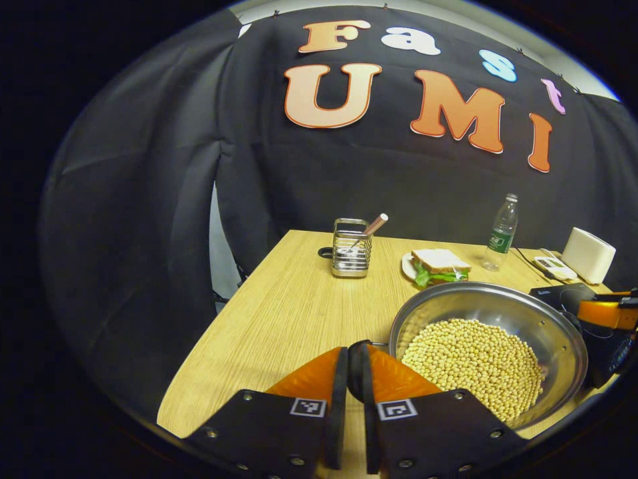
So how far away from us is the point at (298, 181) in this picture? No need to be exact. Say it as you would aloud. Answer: six hundred ninety-three millimetres
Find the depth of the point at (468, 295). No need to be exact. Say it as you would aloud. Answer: two hundred twenty-eight millimetres
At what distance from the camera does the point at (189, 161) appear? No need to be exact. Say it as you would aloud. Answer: five hundred sixteen millimetres
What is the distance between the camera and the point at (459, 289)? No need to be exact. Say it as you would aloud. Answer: two hundred thirty millimetres
